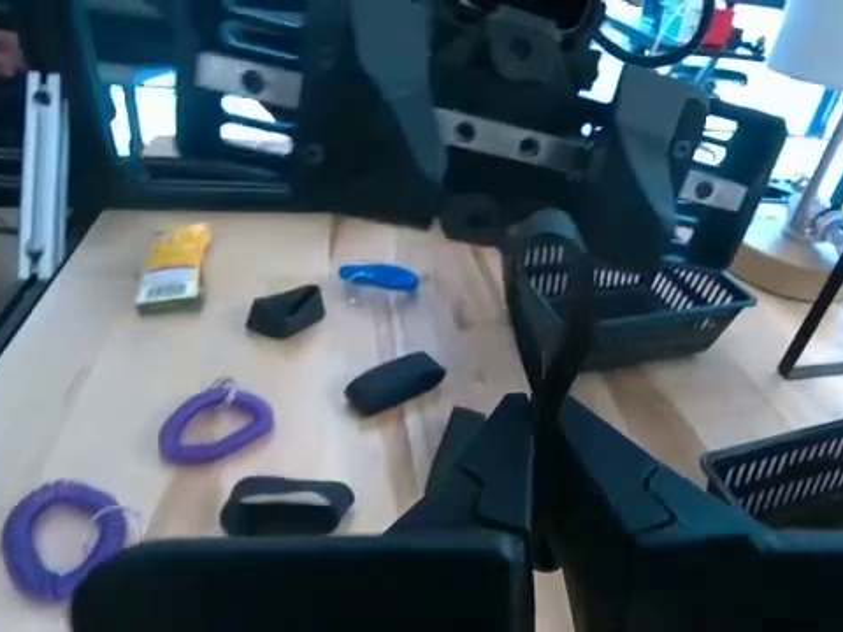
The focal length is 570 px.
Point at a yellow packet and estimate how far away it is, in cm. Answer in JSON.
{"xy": [171, 288], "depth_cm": 37.6}
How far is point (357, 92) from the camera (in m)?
0.138
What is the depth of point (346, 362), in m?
0.361
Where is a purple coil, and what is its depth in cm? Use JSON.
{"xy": [50, 587], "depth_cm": 22.1}
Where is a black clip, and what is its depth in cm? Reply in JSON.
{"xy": [288, 313], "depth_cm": 37.4}
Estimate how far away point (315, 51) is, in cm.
14.3
